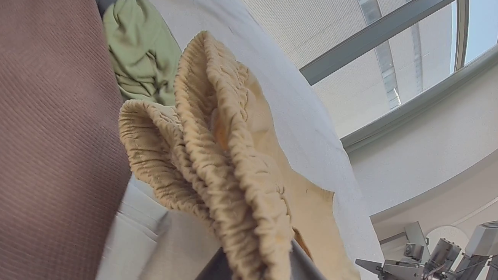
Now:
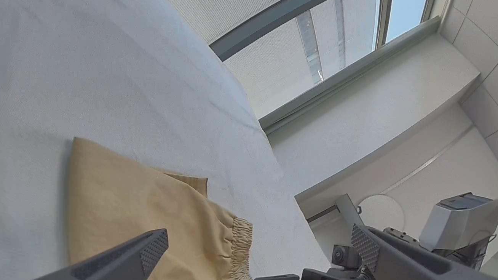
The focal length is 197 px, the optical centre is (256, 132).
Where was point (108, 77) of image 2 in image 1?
[272, 116]
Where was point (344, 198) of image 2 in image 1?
[414, 225]
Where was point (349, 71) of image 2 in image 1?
[428, 94]
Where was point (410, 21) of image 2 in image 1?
[488, 41]
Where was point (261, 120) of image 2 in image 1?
[342, 142]
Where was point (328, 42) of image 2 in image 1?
[408, 66]
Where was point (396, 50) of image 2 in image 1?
[475, 73]
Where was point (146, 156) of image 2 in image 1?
[300, 173]
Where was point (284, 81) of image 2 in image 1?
[365, 104]
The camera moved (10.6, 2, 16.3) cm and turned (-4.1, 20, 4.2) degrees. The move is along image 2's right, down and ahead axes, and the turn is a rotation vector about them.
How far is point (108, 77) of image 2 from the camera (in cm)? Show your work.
Same point in image 1: (272, 116)
Lens distortion: too large to triangulate
Depth ≈ 24.6 cm
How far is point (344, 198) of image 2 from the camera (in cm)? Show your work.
Same point in image 1: (414, 225)
Lens distortion: too large to triangulate
Depth ≈ 210.9 cm
